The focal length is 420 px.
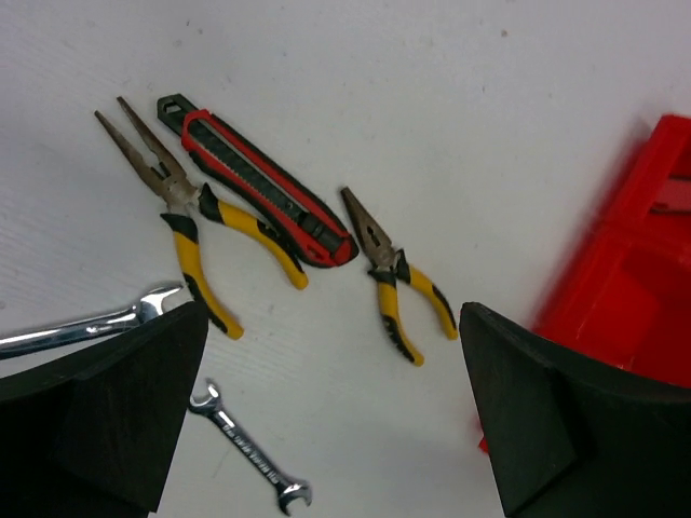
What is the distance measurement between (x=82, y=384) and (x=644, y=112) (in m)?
0.53

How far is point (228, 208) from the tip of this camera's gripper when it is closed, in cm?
15.1

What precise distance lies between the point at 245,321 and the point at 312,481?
0.15m

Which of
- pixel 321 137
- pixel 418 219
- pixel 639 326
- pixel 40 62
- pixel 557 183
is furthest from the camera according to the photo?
pixel 639 326

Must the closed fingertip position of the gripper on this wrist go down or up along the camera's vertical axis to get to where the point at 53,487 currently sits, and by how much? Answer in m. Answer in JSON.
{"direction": "down", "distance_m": 0.023}

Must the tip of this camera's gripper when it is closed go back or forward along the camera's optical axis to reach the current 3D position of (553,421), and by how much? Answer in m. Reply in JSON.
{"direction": "back", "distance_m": 0.067}

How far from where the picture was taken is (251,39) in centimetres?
26.7

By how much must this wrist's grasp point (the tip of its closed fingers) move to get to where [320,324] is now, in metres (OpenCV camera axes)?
(-0.016, 0.029, 0.175)

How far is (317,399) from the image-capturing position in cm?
33.6

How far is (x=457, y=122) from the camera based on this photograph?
1.116ft

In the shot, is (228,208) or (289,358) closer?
(228,208)

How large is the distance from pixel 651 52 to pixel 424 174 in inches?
11.48

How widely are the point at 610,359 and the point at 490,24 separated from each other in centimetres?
36.9

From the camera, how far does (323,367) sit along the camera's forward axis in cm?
33.2

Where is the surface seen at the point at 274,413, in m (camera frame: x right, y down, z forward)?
(-0.056, 0.114, 0.323)

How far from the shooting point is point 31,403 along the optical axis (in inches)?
2.68

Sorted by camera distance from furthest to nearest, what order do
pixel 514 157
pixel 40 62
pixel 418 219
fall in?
pixel 514 157, pixel 418 219, pixel 40 62

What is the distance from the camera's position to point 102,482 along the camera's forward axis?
0.09 metres

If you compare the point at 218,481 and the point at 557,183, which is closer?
the point at 218,481

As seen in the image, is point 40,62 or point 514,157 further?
point 514,157

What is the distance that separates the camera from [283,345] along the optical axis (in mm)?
315

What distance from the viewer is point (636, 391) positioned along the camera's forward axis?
69 millimetres

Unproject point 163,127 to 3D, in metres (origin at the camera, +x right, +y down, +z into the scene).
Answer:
(-0.113, -0.084, 0.257)

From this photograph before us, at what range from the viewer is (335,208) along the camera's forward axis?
0.31m

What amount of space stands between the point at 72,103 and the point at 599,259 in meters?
0.43

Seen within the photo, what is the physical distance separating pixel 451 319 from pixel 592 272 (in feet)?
0.48

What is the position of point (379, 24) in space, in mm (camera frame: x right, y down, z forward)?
(22, -172, 299)
